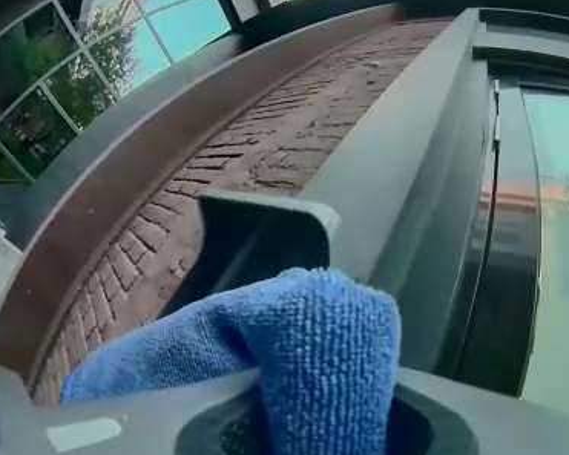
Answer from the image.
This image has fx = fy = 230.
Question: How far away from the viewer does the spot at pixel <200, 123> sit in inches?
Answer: Approx. 39.4 inches.

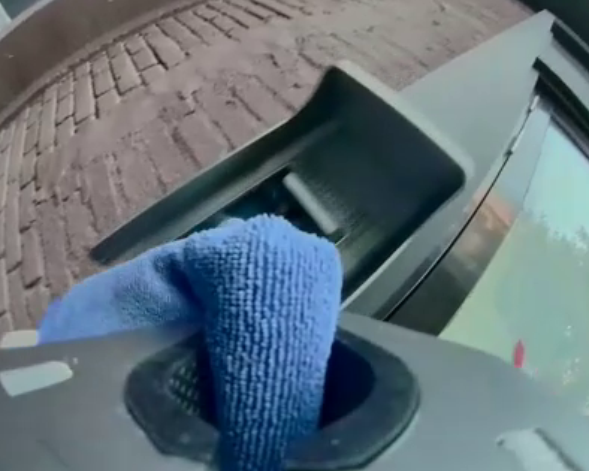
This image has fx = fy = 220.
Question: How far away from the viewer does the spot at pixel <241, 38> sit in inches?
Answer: Approx. 17.0 inches.

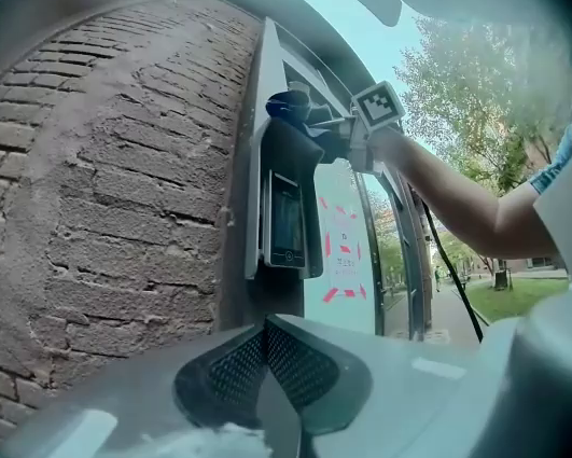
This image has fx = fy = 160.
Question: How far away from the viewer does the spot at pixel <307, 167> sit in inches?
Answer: Approx. 12.4 inches.

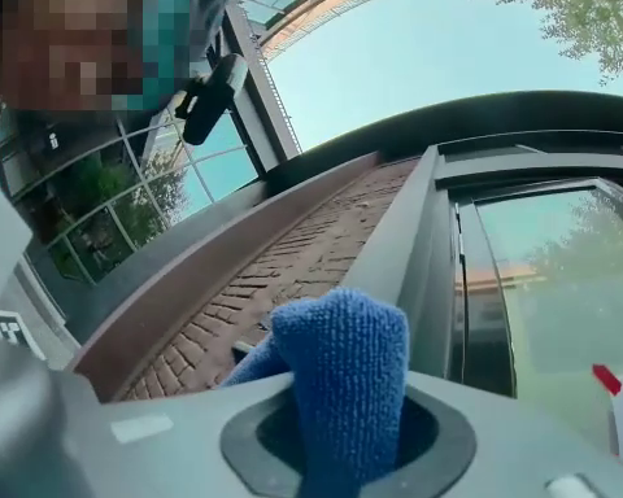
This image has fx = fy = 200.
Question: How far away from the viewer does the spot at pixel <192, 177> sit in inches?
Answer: Approx. 165.5 inches.

